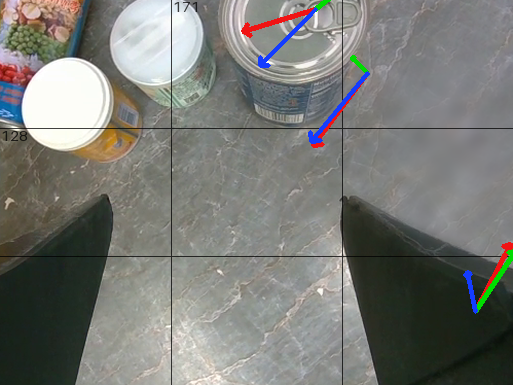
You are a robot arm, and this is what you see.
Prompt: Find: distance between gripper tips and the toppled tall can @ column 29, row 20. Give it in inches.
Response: 10.0

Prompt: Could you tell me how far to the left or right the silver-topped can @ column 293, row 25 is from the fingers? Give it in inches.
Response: right by 1.5

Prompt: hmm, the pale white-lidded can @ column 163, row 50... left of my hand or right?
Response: left

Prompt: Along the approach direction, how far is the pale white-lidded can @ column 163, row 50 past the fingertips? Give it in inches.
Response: 6.1

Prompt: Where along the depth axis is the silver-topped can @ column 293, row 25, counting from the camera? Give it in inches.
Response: 9.0

